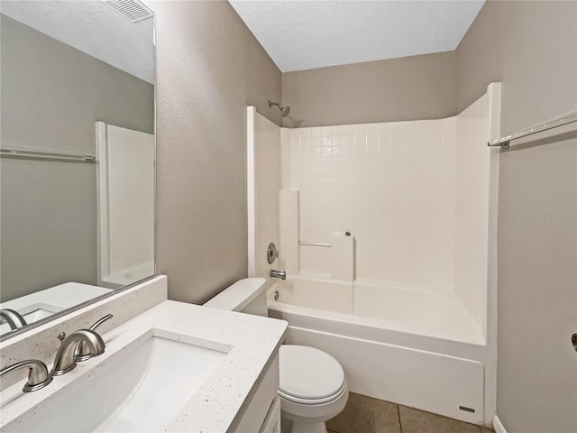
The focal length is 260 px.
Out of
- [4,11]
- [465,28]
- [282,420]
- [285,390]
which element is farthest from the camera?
[465,28]

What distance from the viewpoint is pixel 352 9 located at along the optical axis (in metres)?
1.67

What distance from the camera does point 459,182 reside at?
207cm

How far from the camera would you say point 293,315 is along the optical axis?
1.77m

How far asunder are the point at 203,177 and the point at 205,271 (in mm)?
507

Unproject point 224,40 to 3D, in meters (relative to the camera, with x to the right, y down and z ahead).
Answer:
(-0.39, -1.07, 1.59)

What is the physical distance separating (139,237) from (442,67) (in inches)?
102

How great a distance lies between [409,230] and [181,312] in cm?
201

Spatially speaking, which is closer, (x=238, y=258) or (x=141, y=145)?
(x=141, y=145)

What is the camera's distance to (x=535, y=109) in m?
1.12

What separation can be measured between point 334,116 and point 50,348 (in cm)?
245

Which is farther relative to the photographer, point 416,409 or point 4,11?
point 416,409

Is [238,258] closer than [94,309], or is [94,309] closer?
[94,309]

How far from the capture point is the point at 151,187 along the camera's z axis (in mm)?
1079

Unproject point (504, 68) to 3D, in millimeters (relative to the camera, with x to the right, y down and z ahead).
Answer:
(1136, -780, 1379)

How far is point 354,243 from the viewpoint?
247 centimetres

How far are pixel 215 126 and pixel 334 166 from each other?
1.31 meters

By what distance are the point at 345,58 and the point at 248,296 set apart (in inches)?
84.2

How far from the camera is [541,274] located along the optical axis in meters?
1.09

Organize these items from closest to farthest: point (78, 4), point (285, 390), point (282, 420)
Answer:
1. point (78, 4)
2. point (285, 390)
3. point (282, 420)

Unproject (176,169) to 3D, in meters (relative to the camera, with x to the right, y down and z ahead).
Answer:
(-0.52, -0.22, 1.21)

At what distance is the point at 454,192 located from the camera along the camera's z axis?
2172mm

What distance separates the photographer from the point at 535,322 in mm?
1124
